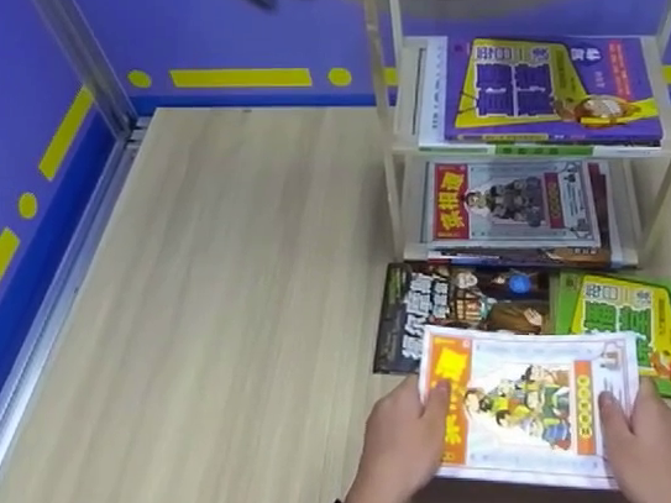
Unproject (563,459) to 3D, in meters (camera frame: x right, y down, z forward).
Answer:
(0.208, 0.189, 0.584)

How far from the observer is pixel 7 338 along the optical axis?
0.896 m

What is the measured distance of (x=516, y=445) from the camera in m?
0.598

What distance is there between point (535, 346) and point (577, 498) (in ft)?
0.532

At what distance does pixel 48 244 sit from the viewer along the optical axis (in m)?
0.971

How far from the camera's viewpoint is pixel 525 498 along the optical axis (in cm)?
66.2

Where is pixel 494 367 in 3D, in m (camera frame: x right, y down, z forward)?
(0.159, 0.115, 0.641)

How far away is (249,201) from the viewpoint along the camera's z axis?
947 mm

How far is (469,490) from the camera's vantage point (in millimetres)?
676

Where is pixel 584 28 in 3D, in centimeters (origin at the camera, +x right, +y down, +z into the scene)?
(32.4, -29.1, 80.4)

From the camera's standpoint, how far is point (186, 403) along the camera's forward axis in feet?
2.579

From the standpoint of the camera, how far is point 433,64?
70.2 cm

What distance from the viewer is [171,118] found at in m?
1.059
